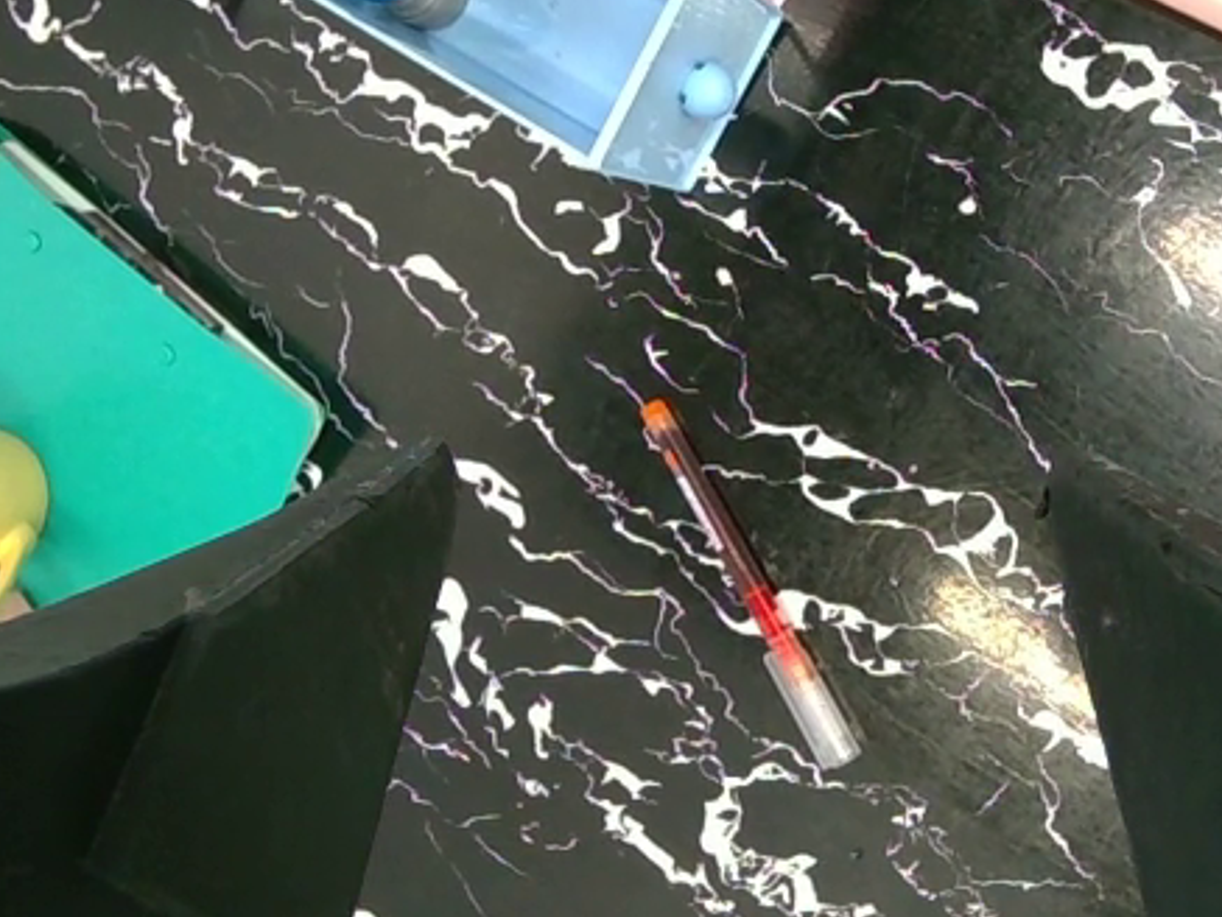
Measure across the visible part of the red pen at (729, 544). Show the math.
Physical size ~ 14.2 cm
Edges: (655, 401), (844, 763)
Size in the image = sqrt((844 - 655)**2 + (763 - 401)**2) = 408 px
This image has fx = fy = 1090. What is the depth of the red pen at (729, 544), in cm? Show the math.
Distance = focal length * physical size / size in the image = 1090 * 14.2 / 408 = 37.9 cm
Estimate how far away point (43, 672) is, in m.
0.070
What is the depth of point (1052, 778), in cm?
36.0
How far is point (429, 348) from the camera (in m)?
0.431
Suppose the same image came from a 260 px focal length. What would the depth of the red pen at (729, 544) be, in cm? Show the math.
Distance = focal length * physical size / size in the image = 260 * 14.2 / 408 = 9.0 cm
